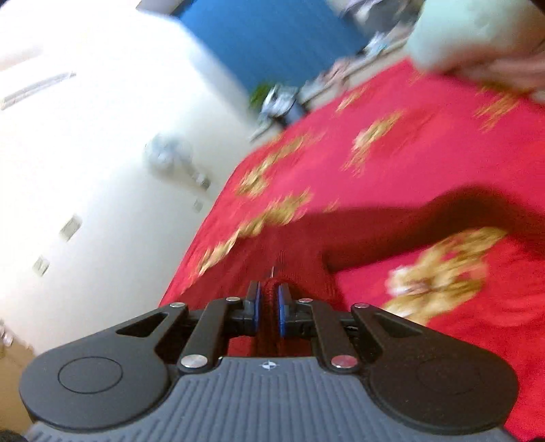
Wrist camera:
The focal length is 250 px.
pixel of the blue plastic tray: not in view
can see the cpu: no
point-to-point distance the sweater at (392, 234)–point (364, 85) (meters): 1.28
